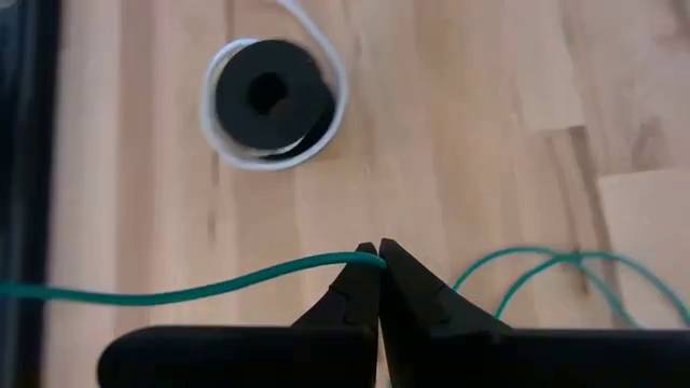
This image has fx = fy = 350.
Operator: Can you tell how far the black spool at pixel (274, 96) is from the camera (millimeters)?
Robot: Around 206 mm.
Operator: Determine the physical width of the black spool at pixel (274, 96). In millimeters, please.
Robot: Around 64 mm.
